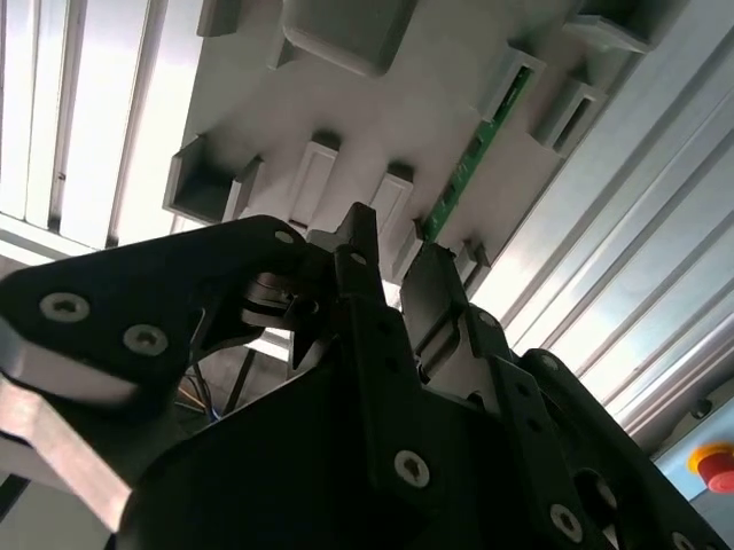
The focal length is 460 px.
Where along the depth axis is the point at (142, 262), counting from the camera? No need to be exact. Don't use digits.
eight centimetres

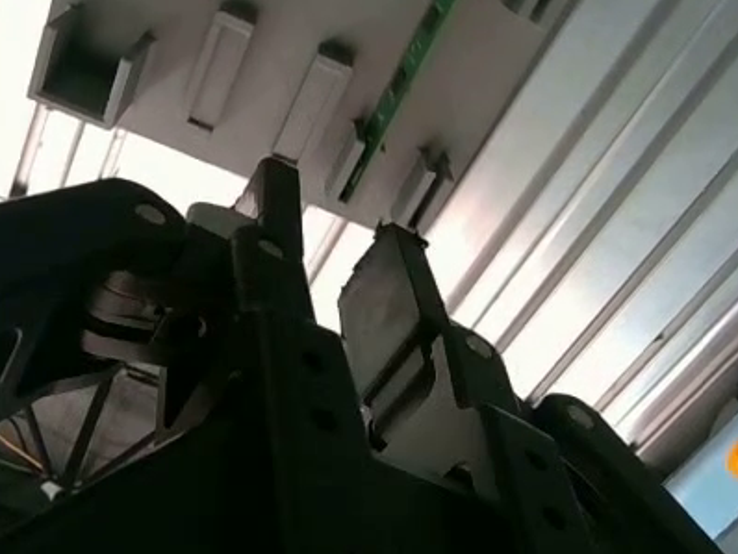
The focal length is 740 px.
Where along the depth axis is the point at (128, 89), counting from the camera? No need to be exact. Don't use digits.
thirty-one centimetres

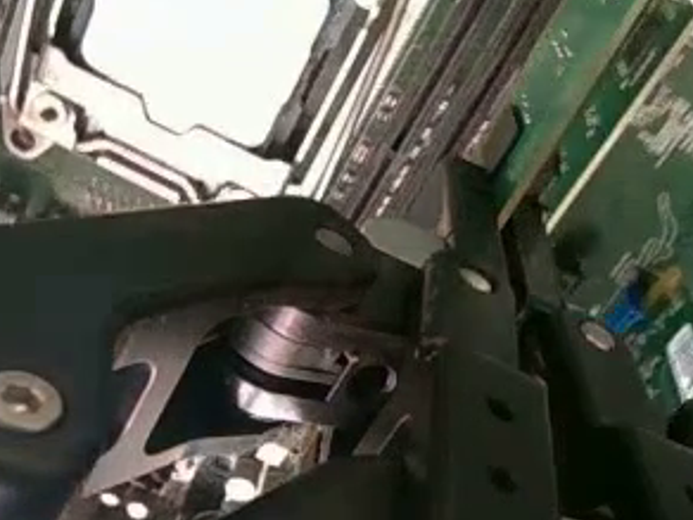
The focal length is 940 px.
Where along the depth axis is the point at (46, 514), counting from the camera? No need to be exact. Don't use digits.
seven centimetres

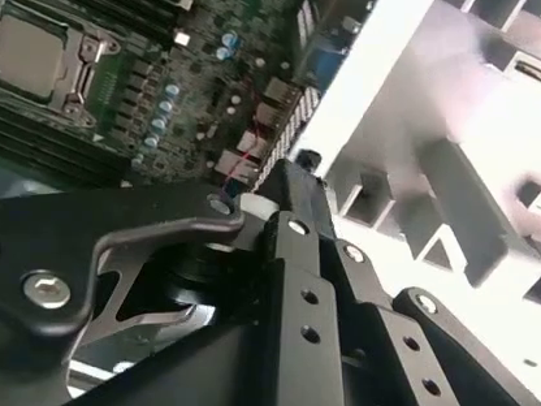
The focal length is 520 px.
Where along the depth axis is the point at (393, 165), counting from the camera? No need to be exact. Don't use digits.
thirty-eight centimetres

